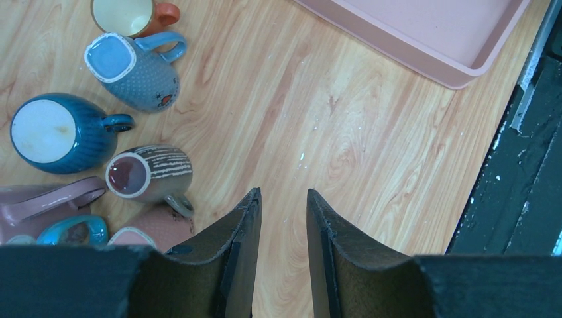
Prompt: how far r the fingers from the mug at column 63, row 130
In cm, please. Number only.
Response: 25.9

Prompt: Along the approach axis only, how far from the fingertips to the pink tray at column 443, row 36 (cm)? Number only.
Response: 25.4

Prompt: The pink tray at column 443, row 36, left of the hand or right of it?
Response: right

